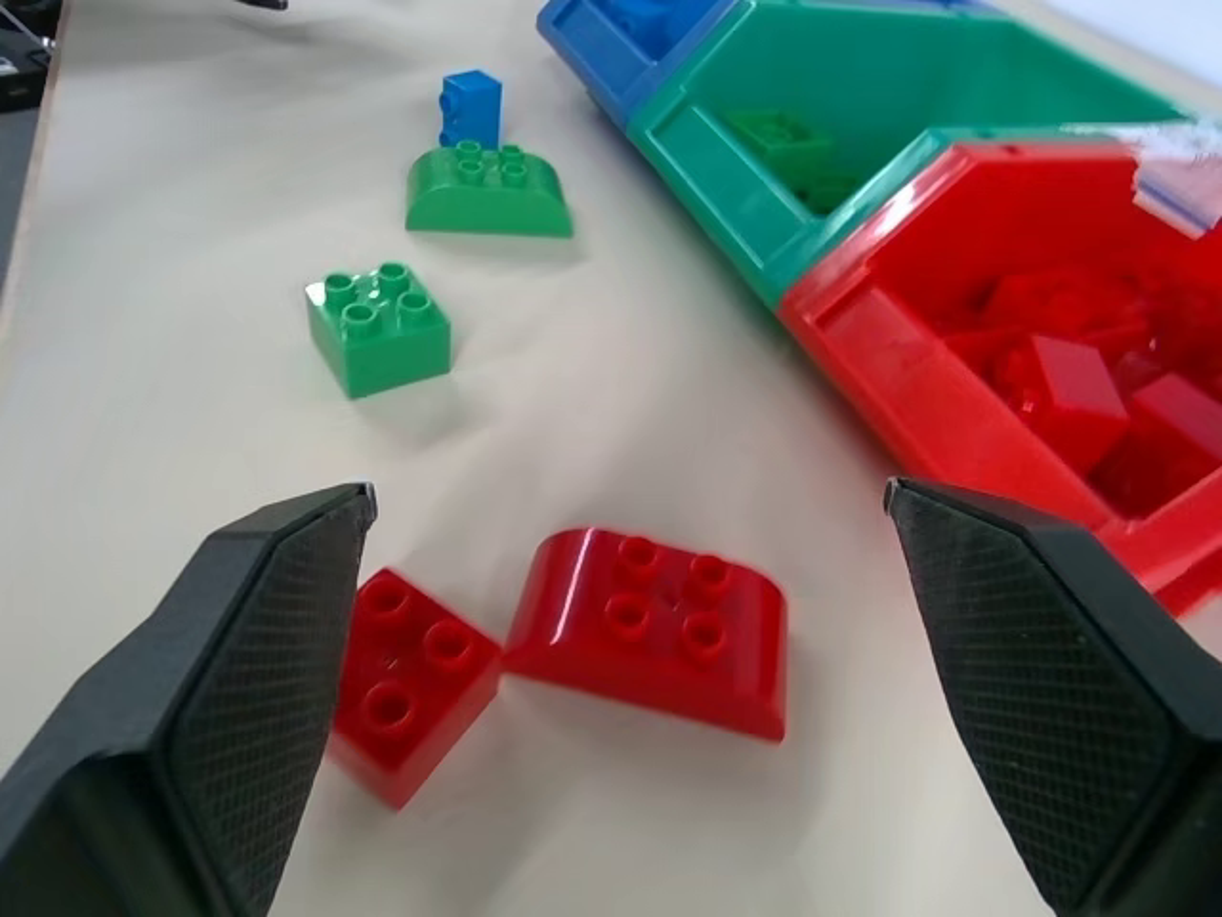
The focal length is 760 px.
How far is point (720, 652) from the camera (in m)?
0.15
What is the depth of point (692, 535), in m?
0.19
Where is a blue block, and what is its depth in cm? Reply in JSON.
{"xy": [468, 100], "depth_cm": 29.6}
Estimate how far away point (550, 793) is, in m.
0.14
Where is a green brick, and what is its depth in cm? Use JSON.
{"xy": [379, 329], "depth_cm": 20.3}
